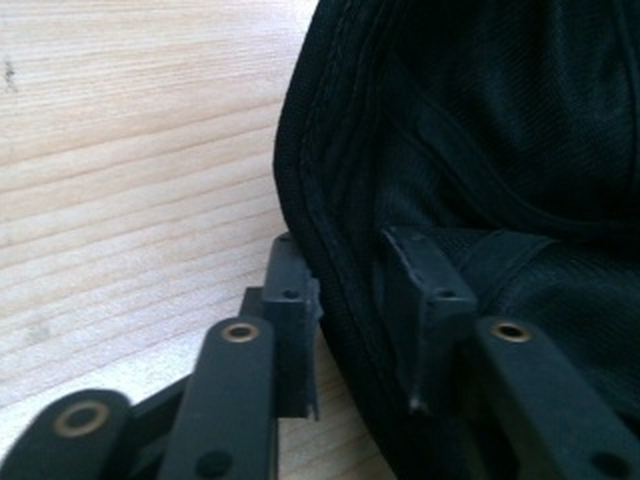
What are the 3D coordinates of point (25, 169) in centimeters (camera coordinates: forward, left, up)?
(13.5, 9.5, 2.3)

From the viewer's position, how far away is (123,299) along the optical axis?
0.12 m

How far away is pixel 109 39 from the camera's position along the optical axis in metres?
0.17

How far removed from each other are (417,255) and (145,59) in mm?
137

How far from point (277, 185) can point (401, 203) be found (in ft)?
0.16

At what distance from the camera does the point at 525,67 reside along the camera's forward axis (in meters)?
0.12

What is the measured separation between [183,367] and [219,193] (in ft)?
0.19

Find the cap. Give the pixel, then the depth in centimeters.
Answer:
(521, 151), 12.7 centimeters

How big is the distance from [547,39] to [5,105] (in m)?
0.17

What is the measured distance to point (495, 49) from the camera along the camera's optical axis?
0.12 metres

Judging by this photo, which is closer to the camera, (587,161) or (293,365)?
(293,365)

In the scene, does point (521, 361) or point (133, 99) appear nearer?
point (521, 361)

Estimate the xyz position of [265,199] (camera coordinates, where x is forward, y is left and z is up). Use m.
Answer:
(0.145, 0.019, 0.014)

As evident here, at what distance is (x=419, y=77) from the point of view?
0.428ft

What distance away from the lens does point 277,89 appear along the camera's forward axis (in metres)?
0.17

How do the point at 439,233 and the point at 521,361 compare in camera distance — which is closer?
the point at 521,361

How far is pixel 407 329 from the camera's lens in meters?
0.08

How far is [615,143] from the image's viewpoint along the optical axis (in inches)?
4.84
